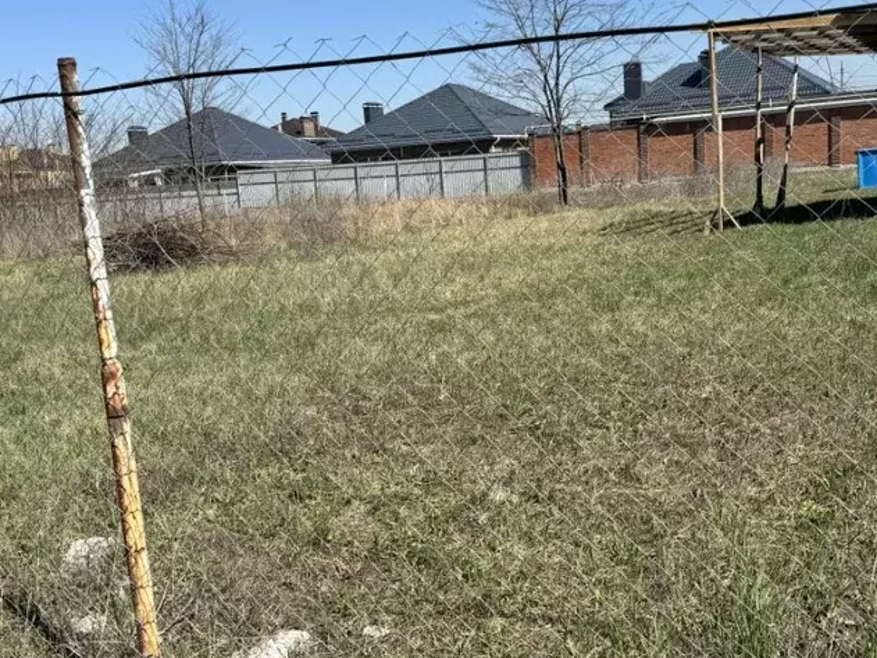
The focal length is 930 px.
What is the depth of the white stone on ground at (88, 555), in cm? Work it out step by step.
Edges: (62, 557), (115, 547)
True span ≈ 19.8 cm
Apparent span = sqrt((115 - 62)^2 + (557 - 547)^2) = 54 px
Distance = focal length * true span / apparent span = 930 * 19.8 / 54 = 341.0 cm
